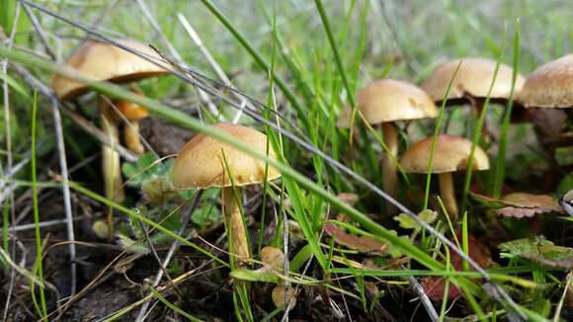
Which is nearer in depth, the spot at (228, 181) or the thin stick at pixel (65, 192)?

The spot at (228, 181)

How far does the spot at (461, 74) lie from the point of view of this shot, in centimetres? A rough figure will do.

~19 centimetres

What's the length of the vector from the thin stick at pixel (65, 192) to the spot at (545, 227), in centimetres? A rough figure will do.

~15 centimetres

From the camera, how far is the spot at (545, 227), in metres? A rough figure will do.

~0.17 metres

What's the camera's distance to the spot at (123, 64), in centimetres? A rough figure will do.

~20 centimetres

